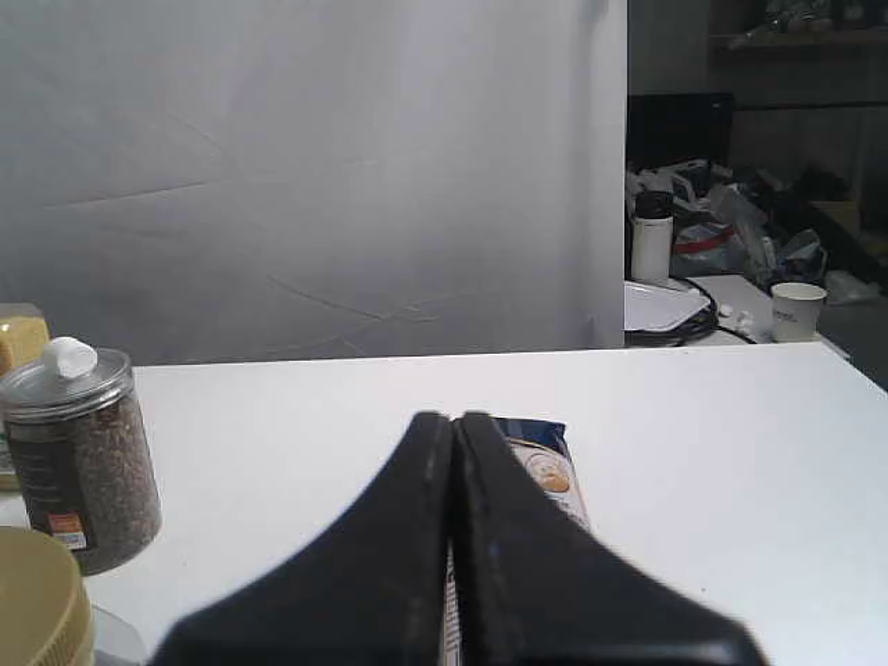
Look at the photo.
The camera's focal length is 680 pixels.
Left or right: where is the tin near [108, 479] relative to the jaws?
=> left
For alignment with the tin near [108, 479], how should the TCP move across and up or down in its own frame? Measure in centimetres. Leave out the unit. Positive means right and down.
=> [-20.1, 17.1]
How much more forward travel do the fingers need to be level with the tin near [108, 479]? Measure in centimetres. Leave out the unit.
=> 25.6
